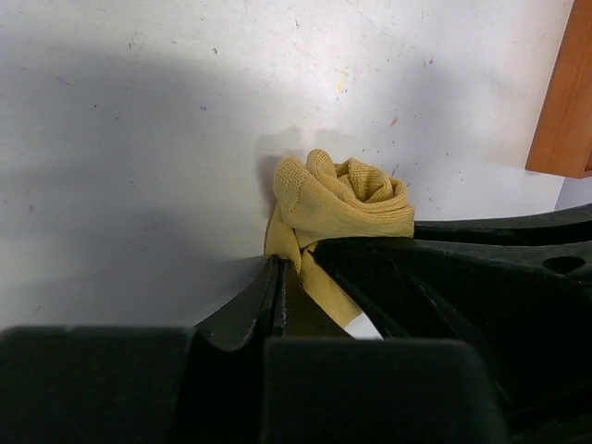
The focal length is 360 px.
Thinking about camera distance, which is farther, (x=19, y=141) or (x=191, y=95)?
(x=191, y=95)

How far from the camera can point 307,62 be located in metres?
0.135

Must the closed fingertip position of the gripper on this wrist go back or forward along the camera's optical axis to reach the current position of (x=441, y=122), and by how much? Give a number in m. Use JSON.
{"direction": "forward", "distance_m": 0.069}

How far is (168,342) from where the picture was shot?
33 millimetres

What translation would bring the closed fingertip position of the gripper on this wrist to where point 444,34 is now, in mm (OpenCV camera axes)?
(87, -120, 44)

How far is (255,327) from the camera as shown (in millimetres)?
79

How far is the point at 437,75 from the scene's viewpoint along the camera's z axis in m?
0.200

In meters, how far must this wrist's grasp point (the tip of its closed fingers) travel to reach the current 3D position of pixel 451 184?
0.165

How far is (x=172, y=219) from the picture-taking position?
0.116 m

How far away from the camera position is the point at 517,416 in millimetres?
98

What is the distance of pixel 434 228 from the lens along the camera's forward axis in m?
0.132

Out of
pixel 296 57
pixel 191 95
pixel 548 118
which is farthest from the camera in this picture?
pixel 548 118

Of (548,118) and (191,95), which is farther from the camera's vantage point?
(548,118)

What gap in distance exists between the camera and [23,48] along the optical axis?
0.079 meters

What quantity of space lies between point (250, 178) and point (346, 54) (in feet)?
0.218

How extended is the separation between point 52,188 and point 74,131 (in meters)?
0.015

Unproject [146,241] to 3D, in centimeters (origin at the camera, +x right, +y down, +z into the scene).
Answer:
(-4.6, 0.5, 11.2)

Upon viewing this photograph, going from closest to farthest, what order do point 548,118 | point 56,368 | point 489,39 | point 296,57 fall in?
point 56,368
point 296,57
point 489,39
point 548,118

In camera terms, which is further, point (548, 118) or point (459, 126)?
point (548, 118)

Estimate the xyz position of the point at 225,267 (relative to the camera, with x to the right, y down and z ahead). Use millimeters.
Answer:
(-26, 16, 136)

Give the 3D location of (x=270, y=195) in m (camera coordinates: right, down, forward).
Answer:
(-0.009, -0.011, 0.141)

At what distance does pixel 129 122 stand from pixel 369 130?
11.1 centimetres

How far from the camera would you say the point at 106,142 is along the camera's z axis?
0.096 metres

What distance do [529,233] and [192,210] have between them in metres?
0.109

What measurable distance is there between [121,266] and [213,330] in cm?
4.8

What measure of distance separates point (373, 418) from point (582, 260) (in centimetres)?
9.0

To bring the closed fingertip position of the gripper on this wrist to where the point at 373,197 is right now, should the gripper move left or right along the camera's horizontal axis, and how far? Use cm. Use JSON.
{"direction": "right", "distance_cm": 3.4}
